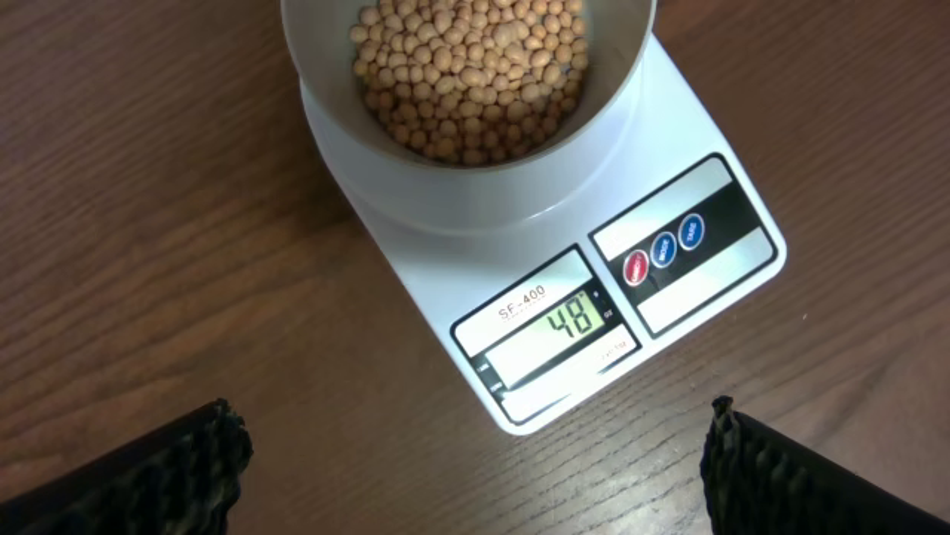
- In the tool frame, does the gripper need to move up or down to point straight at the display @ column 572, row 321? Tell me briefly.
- The gripper should go down.
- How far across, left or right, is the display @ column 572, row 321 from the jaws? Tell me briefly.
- Should be 4.2 cm right.
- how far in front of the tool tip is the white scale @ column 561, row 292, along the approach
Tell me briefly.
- Something like 11.4 cm.
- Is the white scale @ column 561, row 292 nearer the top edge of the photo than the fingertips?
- Yes.
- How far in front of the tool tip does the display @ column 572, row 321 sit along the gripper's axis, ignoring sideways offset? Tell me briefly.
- 10.9 cm from the fingertips.
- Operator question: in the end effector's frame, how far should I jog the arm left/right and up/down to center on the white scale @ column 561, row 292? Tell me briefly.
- Shift 3.7 cm right and 3.0 cm down.
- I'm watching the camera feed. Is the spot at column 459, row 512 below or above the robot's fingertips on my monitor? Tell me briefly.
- The spot at column 459, row 512 appears below the robot's fingertips in the picture.
